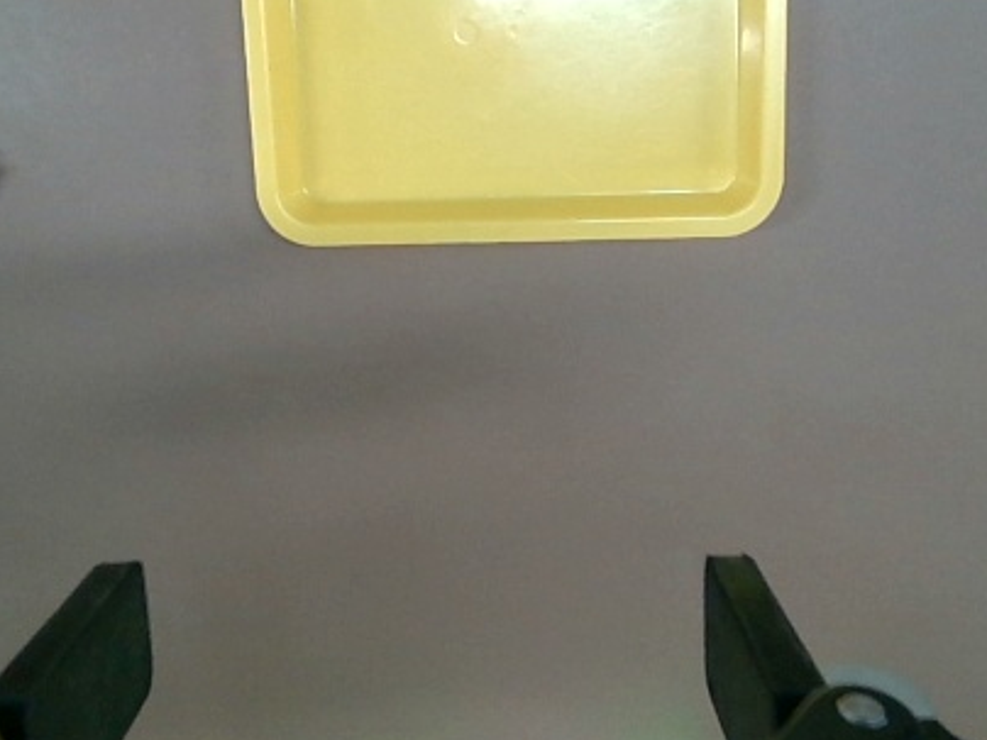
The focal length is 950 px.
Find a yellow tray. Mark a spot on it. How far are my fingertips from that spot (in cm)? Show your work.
Where the fingertips would meet: pixel (427, 575), depth ≈ 16.4 cm
Yellow tray: pixel (519, 6), depth ≈ 60.1 cm
Forward = object depth - fingertip depth = 60.1 - 16.4 = 43.7 cm
Right of the fingertips ≈ 3.0 cm
Down from the fingertips ≈ -20.3 cm
Distance = √(forward² + right² + down²) = √(43.7² + 3.0² + (-20.3)²) = 48.3 cm
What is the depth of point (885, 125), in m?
0.601
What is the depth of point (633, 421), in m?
0.647
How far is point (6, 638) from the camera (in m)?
0.705
